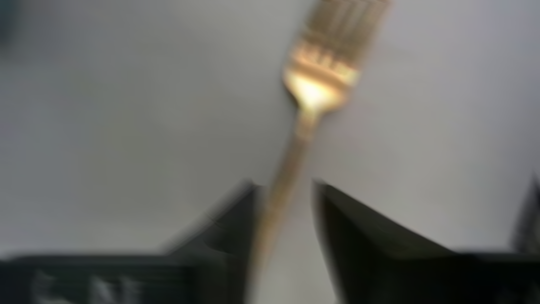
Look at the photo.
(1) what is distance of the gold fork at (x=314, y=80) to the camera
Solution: About 4.6 in.
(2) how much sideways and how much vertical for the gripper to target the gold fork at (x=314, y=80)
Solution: 0.3 in to the right; 1.7 in up.
